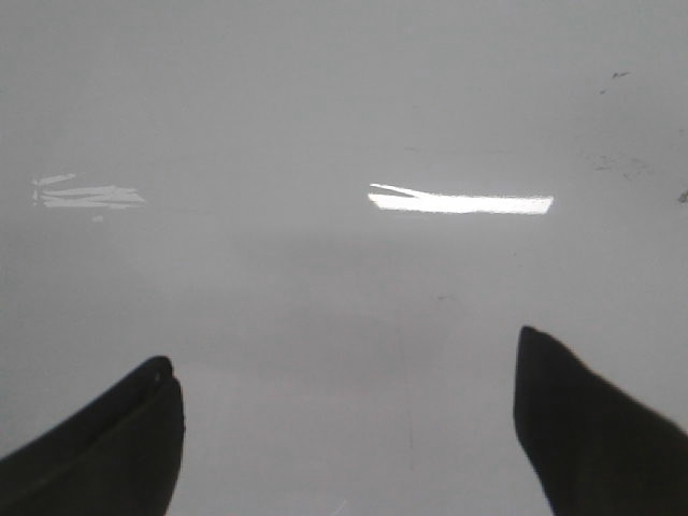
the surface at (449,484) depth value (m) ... 0.360
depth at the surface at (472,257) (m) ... 0.350
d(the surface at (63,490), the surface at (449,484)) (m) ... 0.335
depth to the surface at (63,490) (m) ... 0.071
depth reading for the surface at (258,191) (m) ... 0.368
